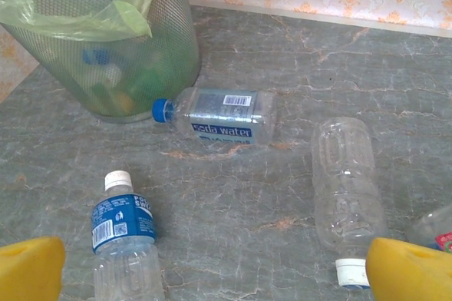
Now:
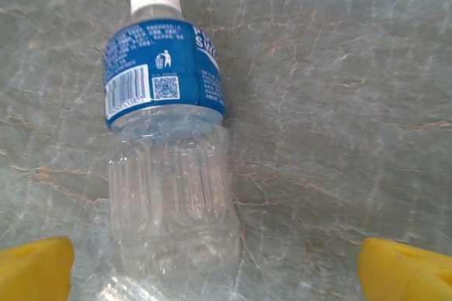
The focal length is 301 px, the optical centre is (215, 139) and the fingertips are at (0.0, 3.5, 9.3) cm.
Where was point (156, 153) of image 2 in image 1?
[116, 262]
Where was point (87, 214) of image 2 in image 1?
out of view
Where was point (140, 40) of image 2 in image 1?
[108, 207]
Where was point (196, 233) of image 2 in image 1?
[137, 300]
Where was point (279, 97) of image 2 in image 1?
[188, 222]
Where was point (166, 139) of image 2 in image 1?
[121, 254]
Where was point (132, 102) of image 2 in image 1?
[105, 238]
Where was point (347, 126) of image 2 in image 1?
[223, 233]
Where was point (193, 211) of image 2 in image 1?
[134, 289]
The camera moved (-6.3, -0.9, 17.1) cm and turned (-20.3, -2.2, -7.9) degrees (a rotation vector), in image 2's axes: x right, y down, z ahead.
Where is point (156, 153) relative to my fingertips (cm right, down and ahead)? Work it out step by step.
Match in image 1: (116, 262)
Lens distortion: small
Corrected for the turn = (116, 262) rotated by (20.3, 2.2, 7.9) degrees = (127, 136)
Disparity in x = 127 - 156 = -29 px
Pixels from centre = 127 - 215 = -88 px
Depth = (focal length * move right - pixels from centre * move ahead) / disparity = (301 * (-6.3) - (-88) * 17.1) / (-29) = (-1896.3 - (-1504.8)) / (-29) = -391.5 / (-29) = 13.5 cm
Right of the camera = (x - centre x) * depth / focal length = (156 - 215) * 13.5 / 301 = -2.6 cm
Down from the camera = (y - centre y) * depth / focal length = (153 - 139) * 13.5 / 301 = 0.6 cm
From the fingertips = (right, down, depth) - fingertips = (-2.6, 0.6, 13.5) - (0.0, 3.5, 9.3) = (-2.6, -2.9, 4.2) cm
Would closing now pinch that exact spot? no
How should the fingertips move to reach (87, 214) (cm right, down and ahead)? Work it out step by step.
Match in image 1: out of view, so can't triangulate
Depth: about 19.3 cm
Right of the camera = (x - centre x) * depth / focal length = (87 - 215) * 19.3 / 301 = -8.2 cm
Down from the camera = (y - centre y) * depth / focal length = (214 - 139) * 19.3 / 301 = 4.8 cm
From the fingertips = (right, down, depth) - fingertips = (-8.2, 4.8, 19.3) - (0.0, 3.5, 9.3) = (-8.2, 1.3, 10.0) cm
Would closing now pinch that exact spot? no
